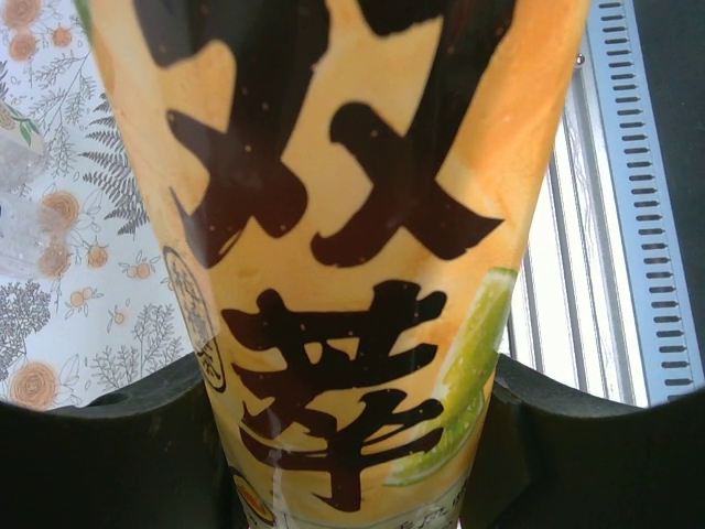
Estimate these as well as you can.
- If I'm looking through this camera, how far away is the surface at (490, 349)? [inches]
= 2.8
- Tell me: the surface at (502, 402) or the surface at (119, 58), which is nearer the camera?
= surface at (119, 58)
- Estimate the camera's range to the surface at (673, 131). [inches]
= 13.4
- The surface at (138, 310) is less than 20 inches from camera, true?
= Yes.
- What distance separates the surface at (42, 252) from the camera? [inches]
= 14.4
